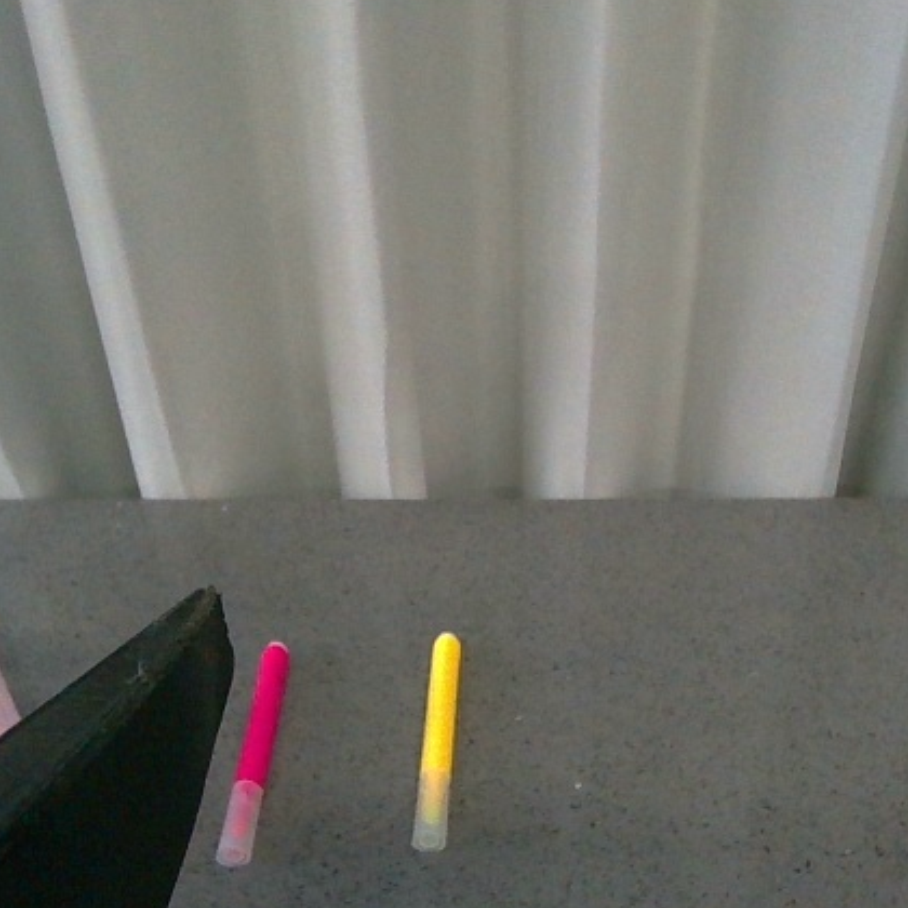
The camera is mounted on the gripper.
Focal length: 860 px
Question: Would the gripper still be short of the pink pen at [254, 762] after advancing 10 cm in the direction it points?
Answer: Yes.

Question: For the pink pen at [254, 762], what's the left/right correction for the gripper (cm)?
Answer: Left 12.9 cm.

Question: From what the wrist cam shows, up or down to be dead-on the pink pen at [254, 762]?
Answer: Down.

